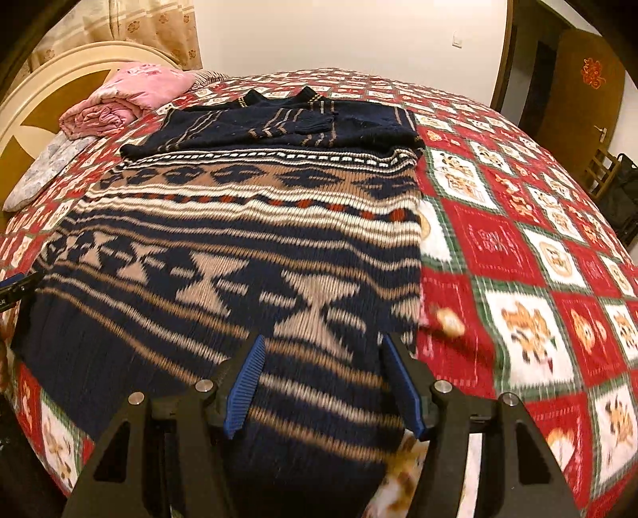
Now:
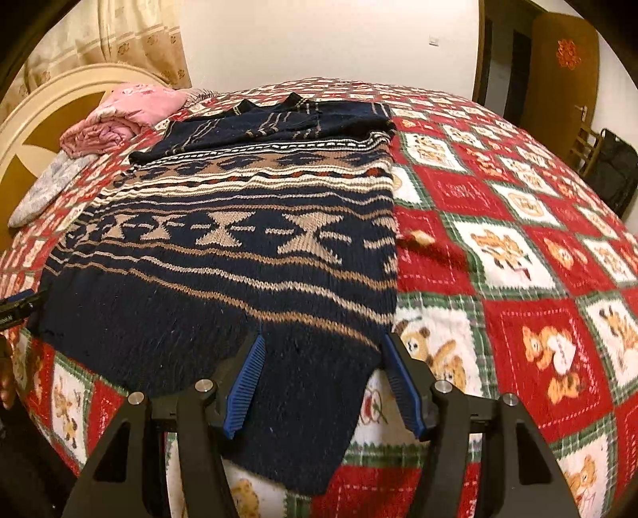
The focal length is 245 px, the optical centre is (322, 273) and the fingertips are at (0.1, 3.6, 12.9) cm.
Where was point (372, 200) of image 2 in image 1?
[395, 266]
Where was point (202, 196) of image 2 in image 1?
[188, 221]
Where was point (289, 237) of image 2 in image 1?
[289, 312]
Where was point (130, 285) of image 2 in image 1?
[106, 341]
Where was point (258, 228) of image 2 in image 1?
[252, 291]
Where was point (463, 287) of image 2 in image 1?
[484, 390]
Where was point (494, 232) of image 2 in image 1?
[525, 305]
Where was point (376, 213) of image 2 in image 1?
[400, 291]
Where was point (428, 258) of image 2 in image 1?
[452, 348]
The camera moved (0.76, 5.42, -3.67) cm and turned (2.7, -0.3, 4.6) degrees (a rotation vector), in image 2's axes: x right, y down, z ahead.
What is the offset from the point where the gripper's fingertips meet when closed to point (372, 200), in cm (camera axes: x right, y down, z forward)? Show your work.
Same point in image 1: (395, 266)
Lens distortion: small
Without the rotation = (395, 266) rotated by (-2.7, 0.3, -4.6) degrees = (396, 272)
Parallax in y = 272 - 200 = 72 px
Pixels from centre = 272 - 273 = -1 px
Depth = (focal length · move down - pixels from centre · move ahead) / parallax = (245 · 5.42 - (-1) · (-3.67)) / 72 = (1327.9 - 3.67) / 72 = 1324.23 / 72 = 18.4 cm
Right of the camera ≈ 3.9 cm
Down from the camera ≈ -5.8 cm
Offset = (right, down, depth) - fingertips = (3.9, -5.8, 18.4) - (0.1, 3.6, 12.9) = (3.8, -9.4, 5.5) cm
Would the fingertips close on that exact spot? no
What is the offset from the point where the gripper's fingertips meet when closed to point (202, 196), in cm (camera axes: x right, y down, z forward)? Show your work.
Same point in image 1: (188, 221)
Lens distortion: too large to triangulate
Depth ≈ 22.9 cm
Right of the camera ≈ -12.8 cm
Down from the camera ≈ -8.2 cm
Offset = (right, down, depth) - fingertips = (-12.8, -8.2, 22.9) - (0.1, 3.6, 12.9) = (-12.9, -11.8, 10.0) cm
Would the fingertips close on that exact spot? no
